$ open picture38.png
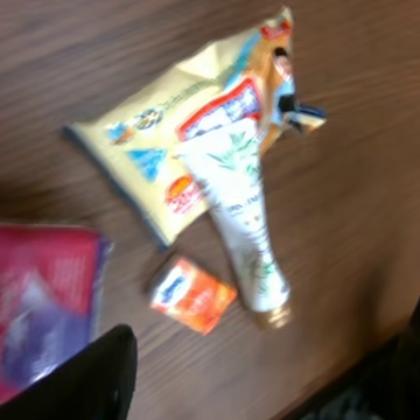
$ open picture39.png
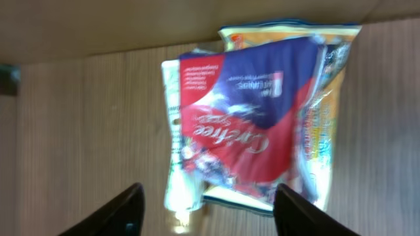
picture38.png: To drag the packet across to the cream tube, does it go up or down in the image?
Down.

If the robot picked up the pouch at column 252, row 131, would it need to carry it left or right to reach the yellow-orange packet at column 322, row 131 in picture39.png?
Right.

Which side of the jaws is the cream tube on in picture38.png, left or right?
Left.

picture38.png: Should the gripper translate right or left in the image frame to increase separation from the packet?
Right.

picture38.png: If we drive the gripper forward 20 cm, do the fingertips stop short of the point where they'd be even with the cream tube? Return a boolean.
True

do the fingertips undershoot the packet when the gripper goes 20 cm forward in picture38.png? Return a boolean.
True

